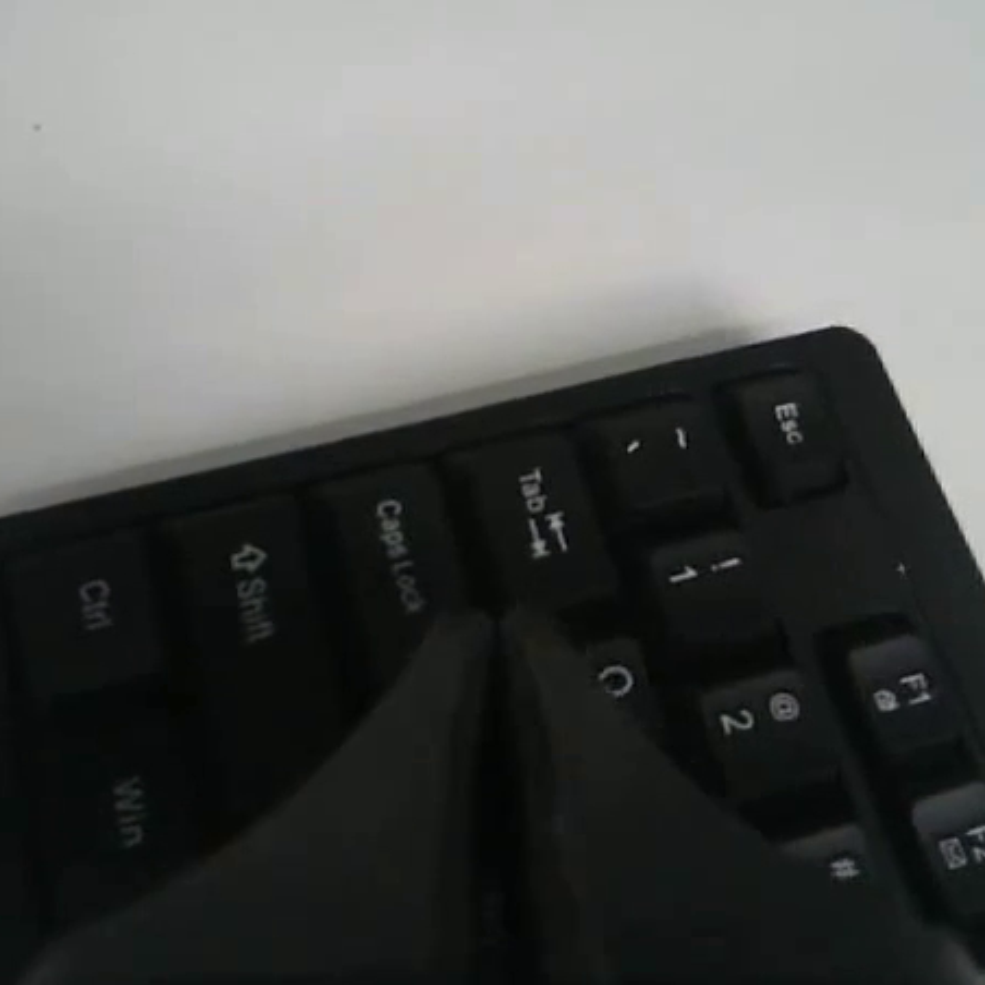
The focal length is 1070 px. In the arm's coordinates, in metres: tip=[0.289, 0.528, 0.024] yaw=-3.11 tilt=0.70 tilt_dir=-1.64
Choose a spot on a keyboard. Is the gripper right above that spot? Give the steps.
Keyboard: at (245, 593)
Going straight down, the gripper lands at: (468, 755)
Offset right in the picture ≈ -0.030 m
Offset up in the picture ≈ 0.018 m
Picture right, in the arm's axes = (cos(yaw), sin(yaw)) = (cos(-3.11), sin(-3.11)) = (-1.000, -0.032)
Picture up, in the arm's axes = (-sin(yaw), cos(yaw)) = (0.032, -1.000)
Move = offset right * picture right + offset up * picture up = -0.030 * (-1.000, -0.032) + 0.018 * (0.032, -1.000) = (0.031, -0.017) m
Target = tip + move = (0.289, 0.528) + (0.031, -0.017) = (0.320, 0.511) m
Length of the move = sqrt(0.031^2 + (-0.017)^2) = 0.035 m
Lined up (within 0.02 m)? 0.035 >= 0.02, so no
